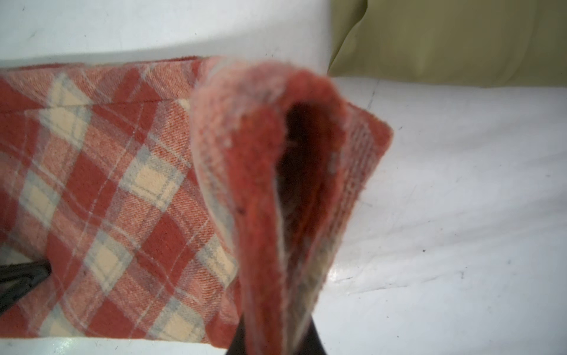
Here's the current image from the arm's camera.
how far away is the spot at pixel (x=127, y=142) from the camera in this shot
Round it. Looks like 0.16 m.
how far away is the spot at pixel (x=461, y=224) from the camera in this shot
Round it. Looks like 0.16 m.
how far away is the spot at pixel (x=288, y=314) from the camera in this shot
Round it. Looks like 0.07 m.
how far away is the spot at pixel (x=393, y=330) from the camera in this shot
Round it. Looks like 0.18 m.
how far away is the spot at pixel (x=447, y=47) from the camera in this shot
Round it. Looks like 0.11 m.
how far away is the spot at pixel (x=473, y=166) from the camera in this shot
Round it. Looks like 0.15 m.
